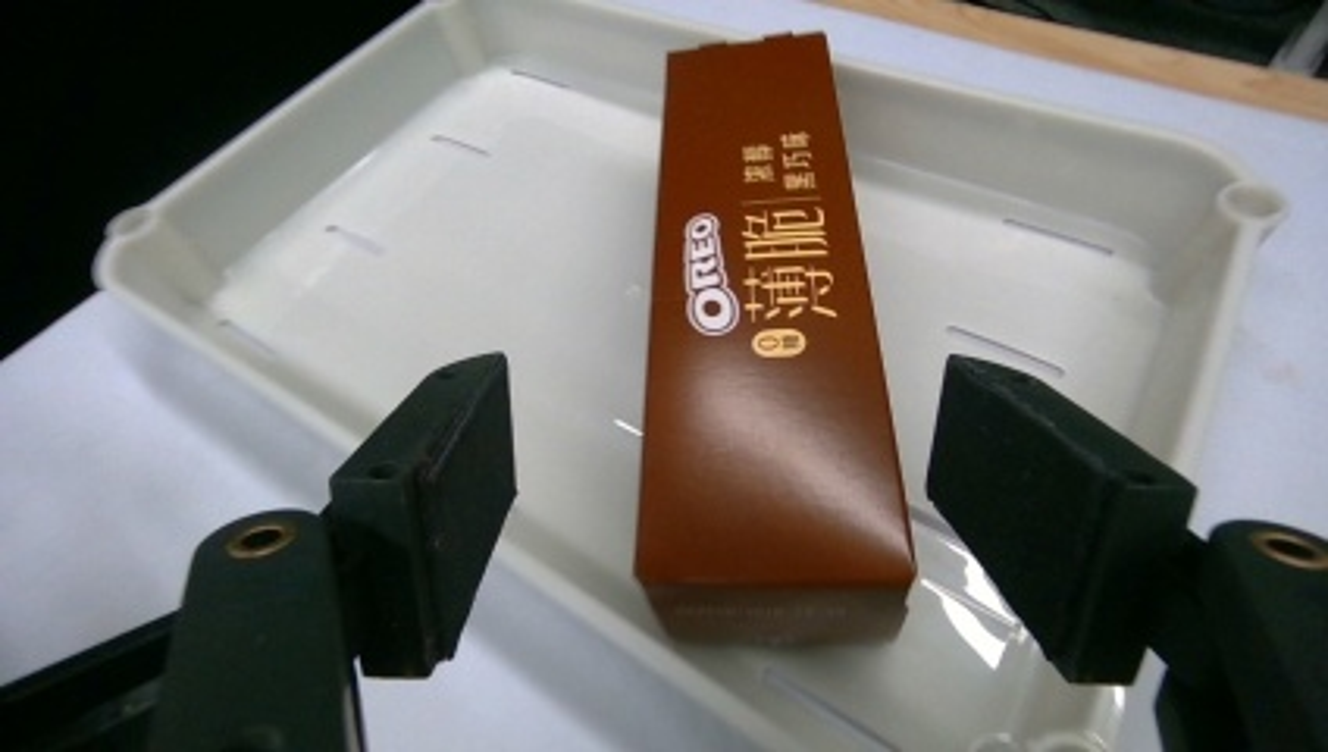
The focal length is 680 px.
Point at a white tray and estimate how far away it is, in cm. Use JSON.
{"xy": [411, 230], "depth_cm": 27.1}
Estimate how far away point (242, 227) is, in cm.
26.9
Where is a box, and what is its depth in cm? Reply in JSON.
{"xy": [772, 524], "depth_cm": 13.3}
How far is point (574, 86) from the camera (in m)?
0.31
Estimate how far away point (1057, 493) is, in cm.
7.6
